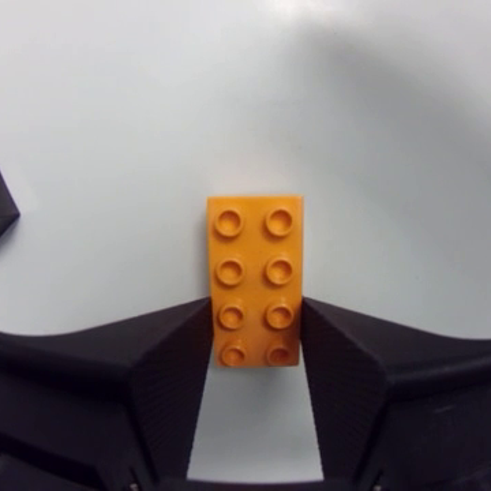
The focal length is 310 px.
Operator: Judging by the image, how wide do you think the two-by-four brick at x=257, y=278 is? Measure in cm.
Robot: 3.2 cm
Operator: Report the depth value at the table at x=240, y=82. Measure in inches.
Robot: 4.4 in
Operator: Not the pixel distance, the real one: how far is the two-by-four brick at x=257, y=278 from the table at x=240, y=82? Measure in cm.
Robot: 7.4 cm
